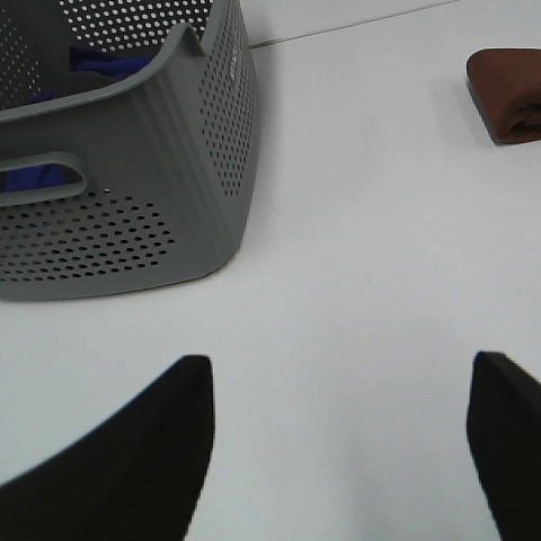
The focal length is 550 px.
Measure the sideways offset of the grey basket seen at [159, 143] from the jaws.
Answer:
Left: 11.2cm.
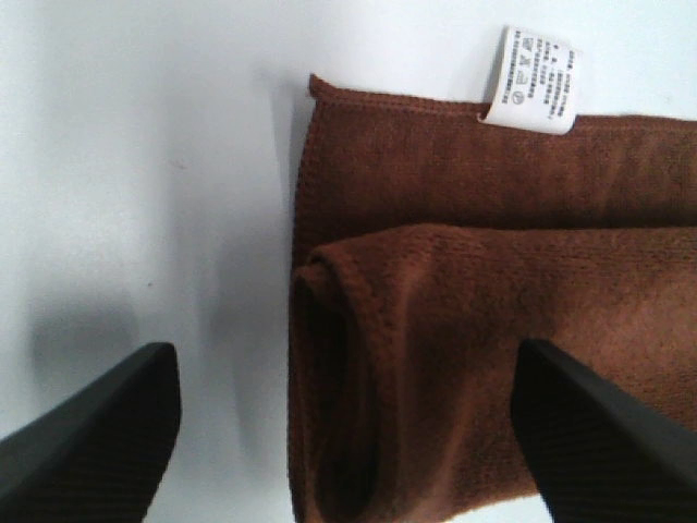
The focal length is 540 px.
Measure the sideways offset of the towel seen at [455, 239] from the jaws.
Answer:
Right: 2.6cm.
